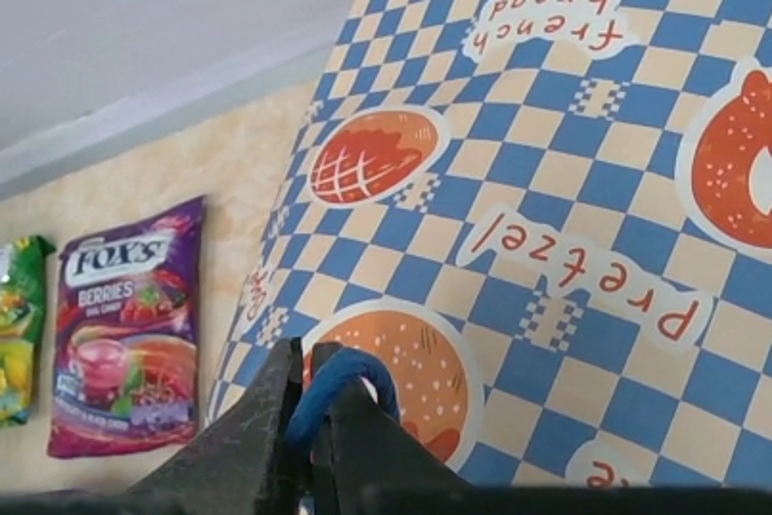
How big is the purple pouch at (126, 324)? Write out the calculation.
Actual size ≈ 15.4 cm
Opposite edges: (121, 453), (130, 225)
Size in the image = sqrt((130 - 121)^2 + (453 - 225)^2) = 228 px
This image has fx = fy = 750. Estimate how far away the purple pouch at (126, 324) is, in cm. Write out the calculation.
Depth = focal length * actual size / size in the image = 750 * 15.4 / 228 = 50.7 cm
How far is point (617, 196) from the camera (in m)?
0.155
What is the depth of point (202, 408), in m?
0.479
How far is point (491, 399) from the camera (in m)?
0.152
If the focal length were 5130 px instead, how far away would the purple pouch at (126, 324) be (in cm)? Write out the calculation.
Depth = focal length * actual size / size in the image = 5130 * 15.4 / 228 = 346.5 cm
